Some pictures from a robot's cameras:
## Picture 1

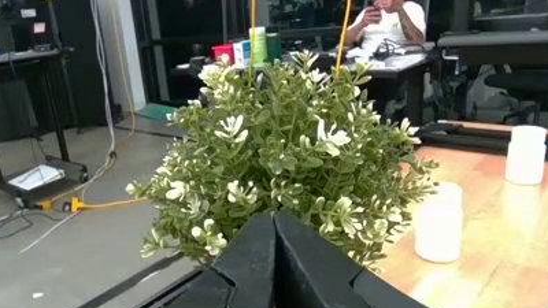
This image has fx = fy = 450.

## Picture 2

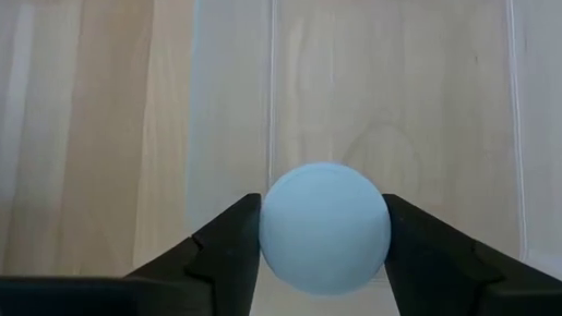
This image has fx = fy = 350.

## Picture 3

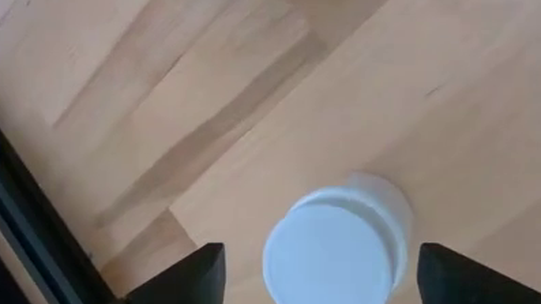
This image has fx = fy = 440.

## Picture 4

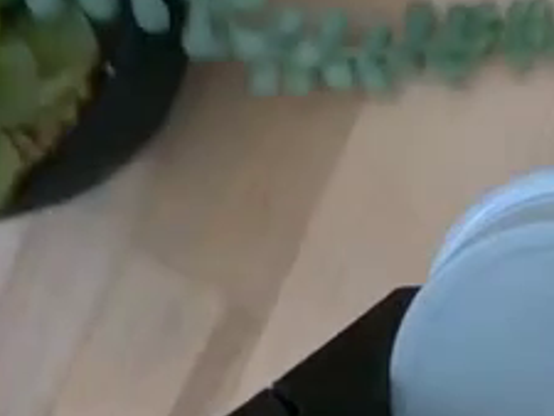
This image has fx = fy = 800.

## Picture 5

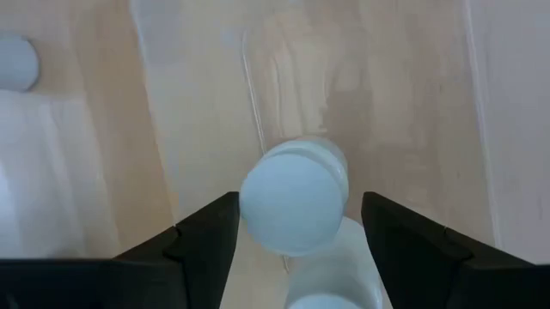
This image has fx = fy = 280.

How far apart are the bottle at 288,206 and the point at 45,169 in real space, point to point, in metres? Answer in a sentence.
In the real scene, the bottle at 288,206 and the point at 45,169 are separated by 0.22 meters, point to point.
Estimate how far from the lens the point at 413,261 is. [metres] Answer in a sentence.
Relative to the camera, the point at 413,261 sits at a depth of 0.07 meters.
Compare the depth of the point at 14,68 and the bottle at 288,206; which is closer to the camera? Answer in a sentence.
From the camera's viewpoint, the closer of the point at 14,68 and the bottle at 288,206 is the bottle at 288,206.
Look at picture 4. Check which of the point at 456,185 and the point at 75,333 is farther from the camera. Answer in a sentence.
As for the point at 456,185 and the point at 75,333, the farther away is the point at 75,333.
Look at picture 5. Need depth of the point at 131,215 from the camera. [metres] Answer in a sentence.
The point at 131,215 is at a depth of 0.20 meters.
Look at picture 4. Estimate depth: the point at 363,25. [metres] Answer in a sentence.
The distance from the camera to the point at 363,25 is 0.22 meters.
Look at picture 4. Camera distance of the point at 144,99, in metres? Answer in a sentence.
In camera coordinates, the point at 144,99 has a depth of 0.20 meters.
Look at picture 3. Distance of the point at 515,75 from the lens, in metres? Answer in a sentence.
The point at 515,75 appears at a camera distance of 0.16 meters.
